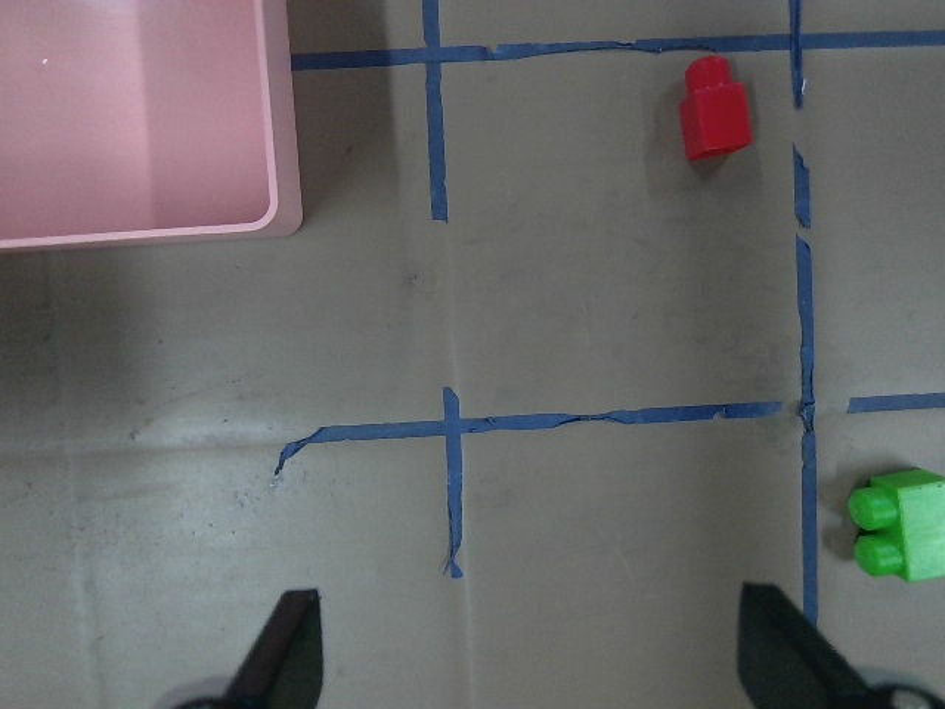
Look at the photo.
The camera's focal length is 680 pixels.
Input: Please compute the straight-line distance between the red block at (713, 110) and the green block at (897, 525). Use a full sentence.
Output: The segment joining the red block at (713, 110) and the green block at (897, 525) has a length of 11.3 in.
